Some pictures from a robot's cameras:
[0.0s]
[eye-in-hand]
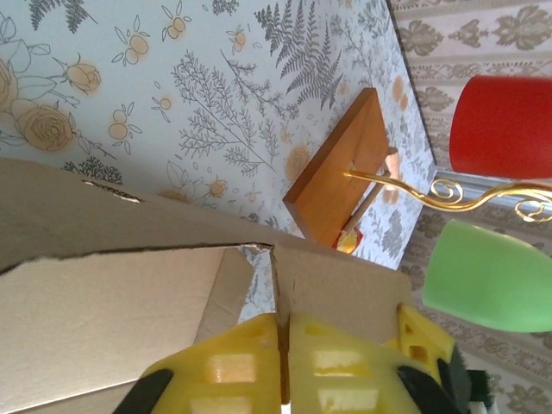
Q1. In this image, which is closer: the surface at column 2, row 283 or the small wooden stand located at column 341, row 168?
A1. The surface at column 2, row 283.

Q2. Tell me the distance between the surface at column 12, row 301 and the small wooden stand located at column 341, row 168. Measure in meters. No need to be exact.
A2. About 0.36 m.

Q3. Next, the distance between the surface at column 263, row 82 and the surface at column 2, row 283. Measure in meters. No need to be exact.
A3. About 0.26 m.

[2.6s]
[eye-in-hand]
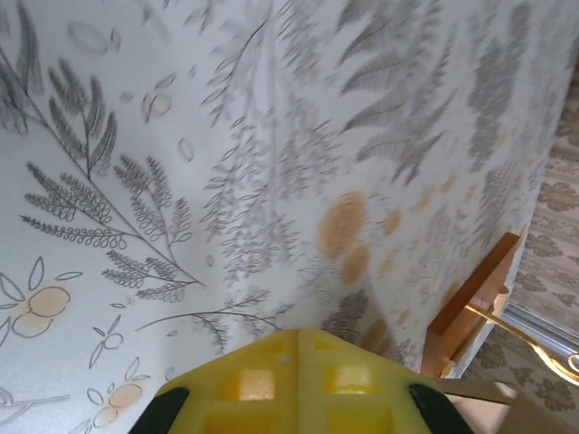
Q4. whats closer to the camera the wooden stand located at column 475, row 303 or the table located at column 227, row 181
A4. The table.

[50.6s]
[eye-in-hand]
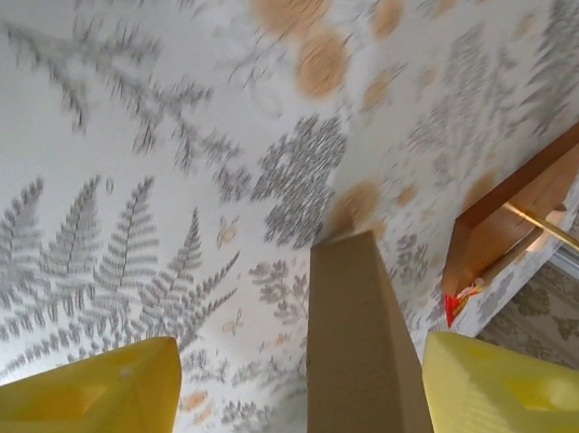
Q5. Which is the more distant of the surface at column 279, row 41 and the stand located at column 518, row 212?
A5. The stand located at column 518, row 212.

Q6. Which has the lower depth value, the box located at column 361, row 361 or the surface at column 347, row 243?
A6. The box located at column 361, row 361.

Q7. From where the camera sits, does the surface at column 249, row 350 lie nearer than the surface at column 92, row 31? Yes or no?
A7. No.

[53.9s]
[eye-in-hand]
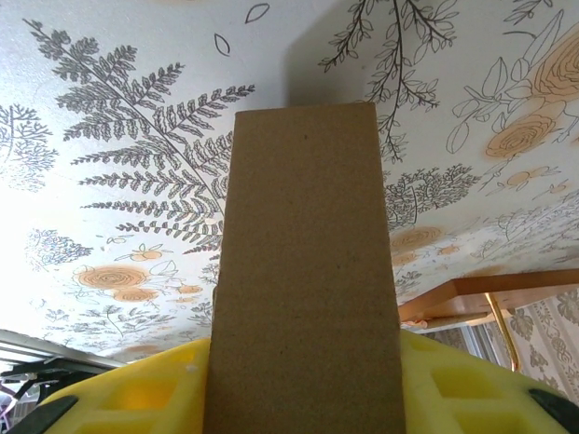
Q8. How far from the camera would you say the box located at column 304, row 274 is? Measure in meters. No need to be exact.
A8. About 0.08 m.

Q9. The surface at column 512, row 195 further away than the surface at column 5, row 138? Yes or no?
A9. Yes.

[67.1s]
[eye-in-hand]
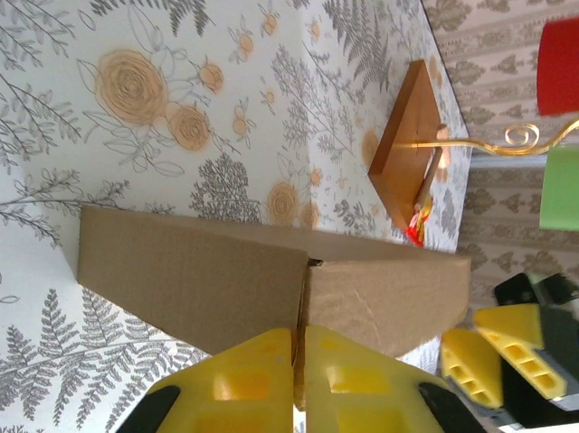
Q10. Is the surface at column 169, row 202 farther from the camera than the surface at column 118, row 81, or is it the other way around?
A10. The surface at column 169, row 202.

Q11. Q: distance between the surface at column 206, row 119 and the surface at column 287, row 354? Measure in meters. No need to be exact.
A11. About 0.19 m.

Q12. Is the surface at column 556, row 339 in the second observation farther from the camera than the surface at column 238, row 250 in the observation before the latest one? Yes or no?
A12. Yes.

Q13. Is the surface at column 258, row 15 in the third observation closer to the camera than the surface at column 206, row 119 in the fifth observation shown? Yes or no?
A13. Yes.

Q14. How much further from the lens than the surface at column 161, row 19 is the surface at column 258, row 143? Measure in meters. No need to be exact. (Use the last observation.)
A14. About 0.07 m.

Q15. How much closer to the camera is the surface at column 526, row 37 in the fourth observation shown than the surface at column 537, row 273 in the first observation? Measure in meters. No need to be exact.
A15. 0.15 m.

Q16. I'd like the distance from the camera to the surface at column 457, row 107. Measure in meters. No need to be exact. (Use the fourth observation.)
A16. About 0.13 m.

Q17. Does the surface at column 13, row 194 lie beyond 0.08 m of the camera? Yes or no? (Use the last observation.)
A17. Yes.

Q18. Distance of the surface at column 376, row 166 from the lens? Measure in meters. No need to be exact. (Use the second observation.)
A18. About 0.20 m.

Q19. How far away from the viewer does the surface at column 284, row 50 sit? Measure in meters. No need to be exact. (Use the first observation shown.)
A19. About 0.34 m.

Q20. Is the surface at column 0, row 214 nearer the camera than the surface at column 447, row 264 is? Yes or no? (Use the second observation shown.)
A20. Yes.

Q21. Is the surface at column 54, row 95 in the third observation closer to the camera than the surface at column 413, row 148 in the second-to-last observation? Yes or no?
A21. Yes.

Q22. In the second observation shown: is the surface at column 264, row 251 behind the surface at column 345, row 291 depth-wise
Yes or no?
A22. No.

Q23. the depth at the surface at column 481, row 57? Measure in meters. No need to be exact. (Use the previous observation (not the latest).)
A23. About 0.11 m.

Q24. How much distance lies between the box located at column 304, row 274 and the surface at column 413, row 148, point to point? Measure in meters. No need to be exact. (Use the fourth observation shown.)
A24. About 0.09 m.

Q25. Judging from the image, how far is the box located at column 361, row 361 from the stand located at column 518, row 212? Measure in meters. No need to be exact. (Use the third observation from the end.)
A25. About 0.33 m.

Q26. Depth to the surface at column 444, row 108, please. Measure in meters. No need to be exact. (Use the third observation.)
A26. About 0.26 m.

